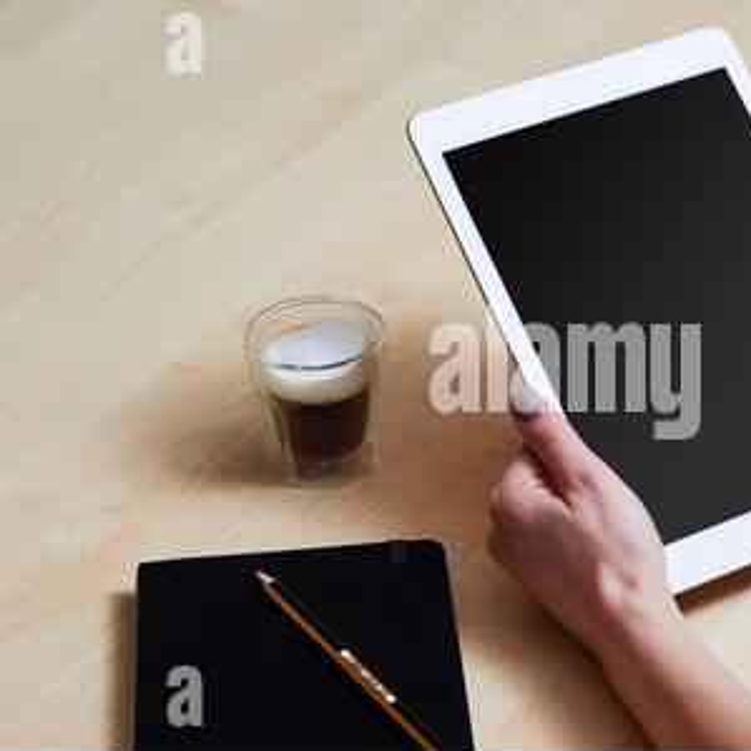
Let me know the length of the glass of coffee at <317, 385>. A rough figure will do. Spell it out.
Eight centimetres.
How far apart, point to point, are the glass of coffee at <317, 385> and the black notebook at <280, 666>? A rough figure will do. Spell it out.
Thirteen centimetres.
Report the depth value at the tablet at <686, 290>. A rough figure will do. Spell it out.
Ninety-two centimetres.
Along the viewing direction, how far away is the glass of coffee at <317, 385>? A rough figure will do. Spell it out.
Ninety-one centimetres.
